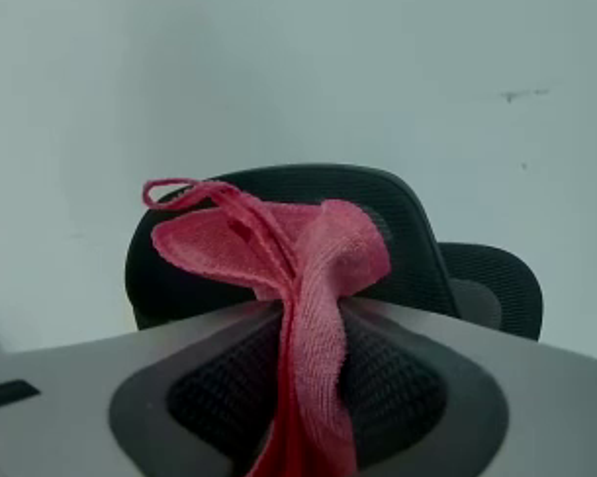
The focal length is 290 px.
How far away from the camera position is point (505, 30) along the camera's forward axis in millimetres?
267

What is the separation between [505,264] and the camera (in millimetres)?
275

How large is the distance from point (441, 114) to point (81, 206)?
623 millimetres

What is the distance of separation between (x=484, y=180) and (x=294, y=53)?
31.1 cm

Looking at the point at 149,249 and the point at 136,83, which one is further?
the point at 136,83

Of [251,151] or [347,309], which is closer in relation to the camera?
[347,309]

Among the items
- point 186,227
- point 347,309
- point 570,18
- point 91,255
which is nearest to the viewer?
point 347,309

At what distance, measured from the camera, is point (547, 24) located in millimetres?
249

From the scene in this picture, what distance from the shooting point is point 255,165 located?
15.70 inches

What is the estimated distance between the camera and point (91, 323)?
1.983ft

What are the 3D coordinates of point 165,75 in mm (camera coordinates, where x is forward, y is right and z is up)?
(373, -203, 229)

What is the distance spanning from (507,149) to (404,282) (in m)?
0.26

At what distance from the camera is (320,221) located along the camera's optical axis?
0.338 ft

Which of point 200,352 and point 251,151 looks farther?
point 251,151

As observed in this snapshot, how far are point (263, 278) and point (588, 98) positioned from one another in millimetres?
495

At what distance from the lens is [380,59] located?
315mm

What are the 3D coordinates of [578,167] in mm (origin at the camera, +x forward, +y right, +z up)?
(319, 407, 77)

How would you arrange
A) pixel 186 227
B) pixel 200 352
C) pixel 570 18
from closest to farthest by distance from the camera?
pixel 200 352 < pixel 186 227 < pixel 570 18

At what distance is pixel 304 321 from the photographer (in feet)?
0.32

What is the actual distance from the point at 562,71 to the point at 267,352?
0.48 m

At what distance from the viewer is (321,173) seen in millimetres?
270

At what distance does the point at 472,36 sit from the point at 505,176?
0.649 ft

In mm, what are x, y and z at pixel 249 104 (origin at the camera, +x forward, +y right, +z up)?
(368, -69, 177)
